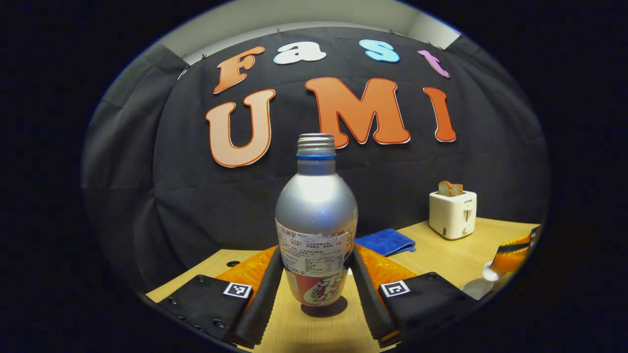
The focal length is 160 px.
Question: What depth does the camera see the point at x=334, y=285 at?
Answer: It's 10.3 cm away.

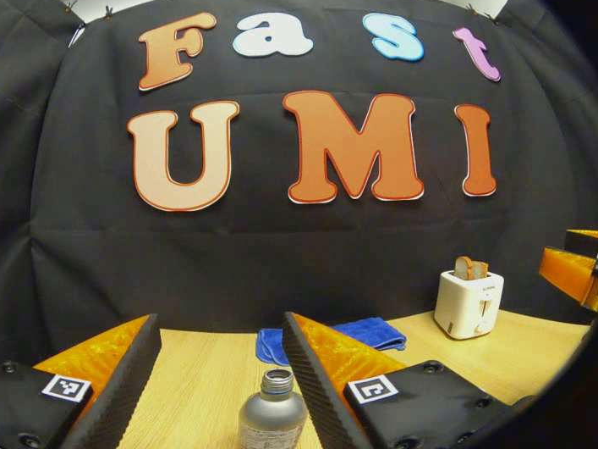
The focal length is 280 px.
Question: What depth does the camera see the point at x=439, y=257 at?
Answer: It's 61.2 cm away.

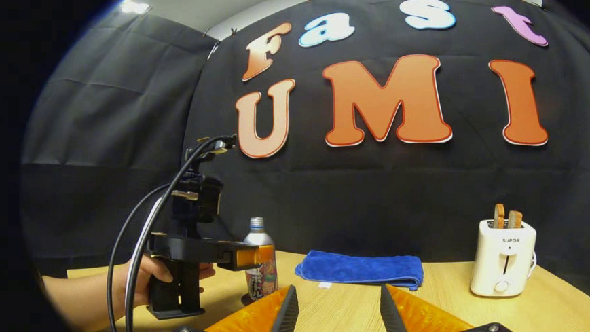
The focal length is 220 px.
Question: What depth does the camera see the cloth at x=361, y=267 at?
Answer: It's 46.9 cm away.

